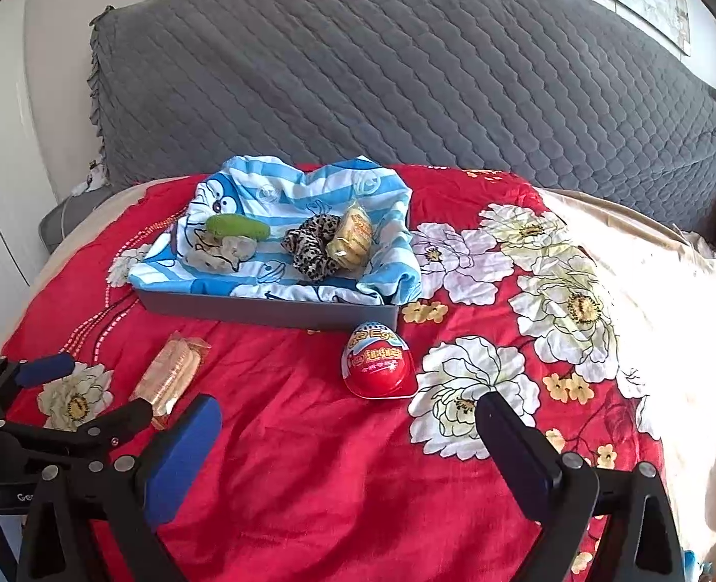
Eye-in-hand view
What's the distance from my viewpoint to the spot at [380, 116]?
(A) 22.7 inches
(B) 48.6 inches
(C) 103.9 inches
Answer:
(A) 22.7 inches
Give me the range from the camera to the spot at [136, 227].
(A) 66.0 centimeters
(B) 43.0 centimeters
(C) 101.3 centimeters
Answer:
(B) 43.0 centimeters
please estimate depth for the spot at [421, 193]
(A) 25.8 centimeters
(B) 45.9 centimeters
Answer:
(B) 45.9 centimeters
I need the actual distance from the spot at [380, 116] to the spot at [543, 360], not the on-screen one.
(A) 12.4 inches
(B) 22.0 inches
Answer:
(B) 22.0 inches
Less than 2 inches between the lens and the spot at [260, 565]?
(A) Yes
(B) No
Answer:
(B) No
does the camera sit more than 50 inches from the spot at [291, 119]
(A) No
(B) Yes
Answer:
(A) No
